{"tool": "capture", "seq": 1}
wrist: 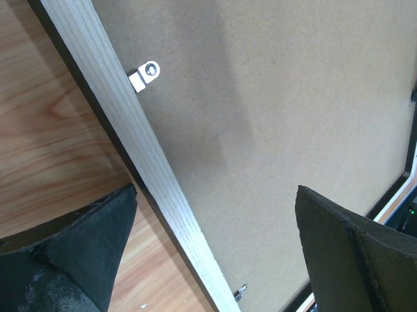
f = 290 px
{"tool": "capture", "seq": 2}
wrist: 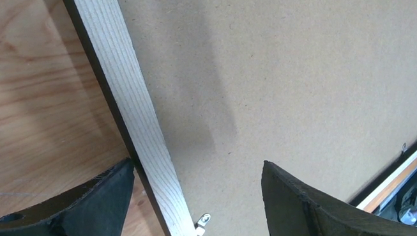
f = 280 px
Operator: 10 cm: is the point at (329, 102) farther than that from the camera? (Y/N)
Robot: Y.
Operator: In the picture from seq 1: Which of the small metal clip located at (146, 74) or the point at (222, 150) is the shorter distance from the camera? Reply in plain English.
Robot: The small metal clip located at (146, 74).
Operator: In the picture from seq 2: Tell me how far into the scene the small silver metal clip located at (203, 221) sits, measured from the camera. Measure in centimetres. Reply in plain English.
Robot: I'd estimate 18.5 cm.
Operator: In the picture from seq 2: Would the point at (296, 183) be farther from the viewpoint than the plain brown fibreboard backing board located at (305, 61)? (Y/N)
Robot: N.
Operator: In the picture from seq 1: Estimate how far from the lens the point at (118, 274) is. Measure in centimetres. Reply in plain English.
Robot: Roughly 16.8 cm.
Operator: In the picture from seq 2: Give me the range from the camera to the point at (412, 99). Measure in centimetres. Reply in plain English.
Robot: Close to 33.3 cm.
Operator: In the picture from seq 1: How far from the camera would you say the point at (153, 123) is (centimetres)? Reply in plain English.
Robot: That's 14.3 cm.
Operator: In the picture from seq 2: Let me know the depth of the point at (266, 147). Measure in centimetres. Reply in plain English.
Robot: Approximately 20.2 cm.
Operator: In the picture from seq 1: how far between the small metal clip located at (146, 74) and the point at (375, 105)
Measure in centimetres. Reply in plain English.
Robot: roughly 25.0 cm
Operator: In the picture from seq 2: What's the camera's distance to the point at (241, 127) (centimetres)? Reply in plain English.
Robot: Approximately 18.1 cm.
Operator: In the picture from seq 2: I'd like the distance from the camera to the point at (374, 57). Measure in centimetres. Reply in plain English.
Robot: It's about 25.3 cm away.
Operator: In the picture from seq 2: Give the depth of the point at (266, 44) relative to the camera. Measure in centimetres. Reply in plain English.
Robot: 17.3 cm or so.
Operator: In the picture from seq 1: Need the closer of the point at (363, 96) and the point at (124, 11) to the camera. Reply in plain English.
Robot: I'd say the point at (124, 11).
